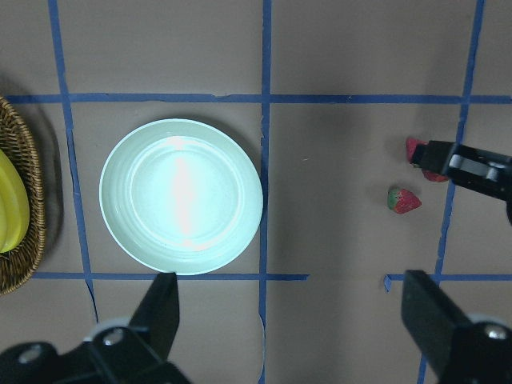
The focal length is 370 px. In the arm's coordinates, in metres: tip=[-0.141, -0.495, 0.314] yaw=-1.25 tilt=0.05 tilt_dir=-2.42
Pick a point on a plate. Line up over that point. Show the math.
Plate: at (182, 196)
Spot straight below the gripper: (272, 158)
Gap right in the picture ~ -0.114 m
Gap up in the picture ~ -0.045 m
Picture right, in the arm's axes = (cos(yaw), sin(yaw)) = (cos(-1.25), sin(-1.25)) = (0.315, -0.949)
Picture up, in the arm's axes = (-sin(yaw), cos(yaw)) = (0.949, 0.315)
Move = gap right * picture right + gap up * picture up = -0.114 * (0.315, -0.949) + (-0.045) * (0.949, 0.315) = (-0.079, 0.094) m
Target = tip + move = (-0.141, -0.495) + (-0.079, 0.094) = (-0.220, -0.401) m
Distance to move = sqrt((-0.079)**2 + 0.094**2) = 0.123 m
Lined up to begin with (within 0.02 m)? 0.123 >= 0.02, so no
